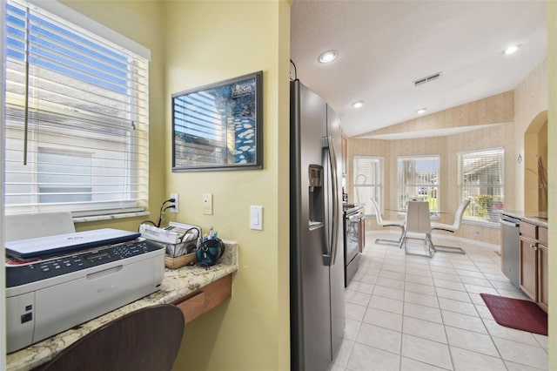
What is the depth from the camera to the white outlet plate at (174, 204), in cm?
152.4
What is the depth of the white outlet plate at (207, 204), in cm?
138.2
